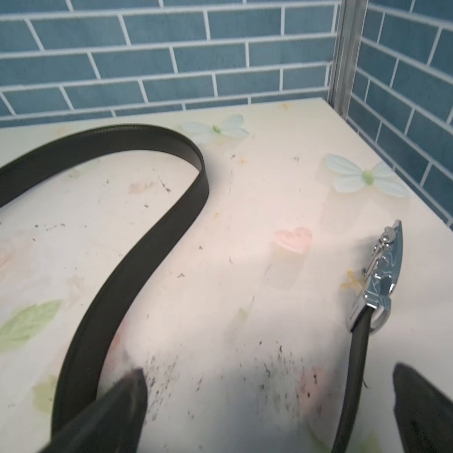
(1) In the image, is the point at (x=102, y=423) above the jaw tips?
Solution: no
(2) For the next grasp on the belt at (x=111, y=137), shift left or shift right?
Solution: left
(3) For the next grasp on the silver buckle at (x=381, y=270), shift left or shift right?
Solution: right
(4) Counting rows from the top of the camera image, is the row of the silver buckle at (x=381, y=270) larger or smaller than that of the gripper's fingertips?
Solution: smaller
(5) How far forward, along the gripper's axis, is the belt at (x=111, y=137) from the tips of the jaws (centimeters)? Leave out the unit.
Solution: 31
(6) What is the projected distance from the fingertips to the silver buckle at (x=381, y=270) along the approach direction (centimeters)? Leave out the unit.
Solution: 10
